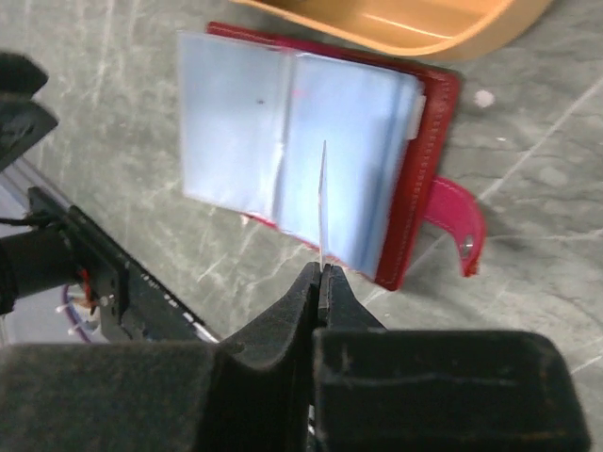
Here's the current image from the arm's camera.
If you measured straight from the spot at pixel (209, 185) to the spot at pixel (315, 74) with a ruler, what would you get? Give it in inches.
3.9in
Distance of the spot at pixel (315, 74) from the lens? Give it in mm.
192mm
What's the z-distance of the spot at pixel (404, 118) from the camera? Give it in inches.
6.7in
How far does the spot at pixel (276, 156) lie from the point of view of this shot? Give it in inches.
8.8in
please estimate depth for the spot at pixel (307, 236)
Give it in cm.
22.4cm
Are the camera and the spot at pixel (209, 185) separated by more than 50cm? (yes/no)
no
